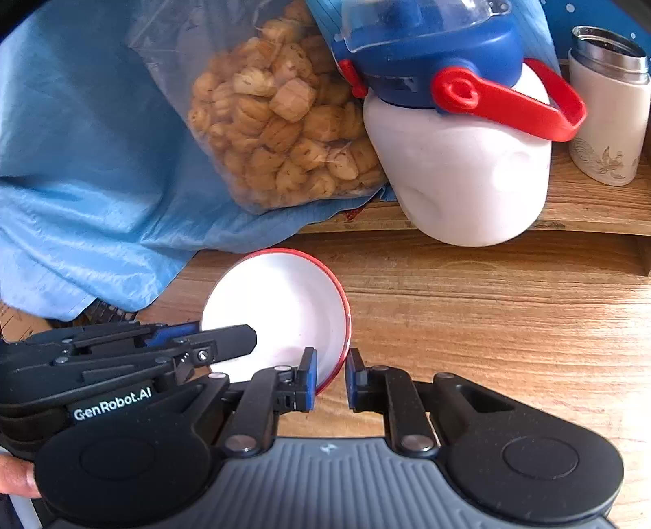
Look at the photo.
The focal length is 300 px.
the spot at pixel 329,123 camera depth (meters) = 0.191
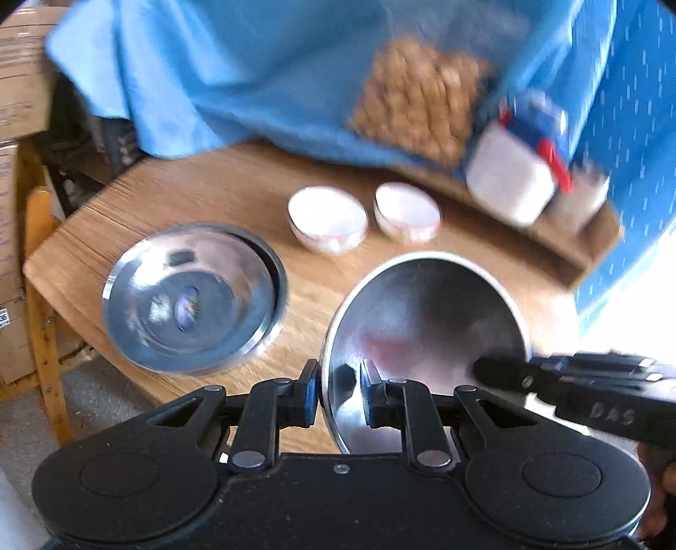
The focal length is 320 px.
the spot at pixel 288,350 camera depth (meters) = 0.271
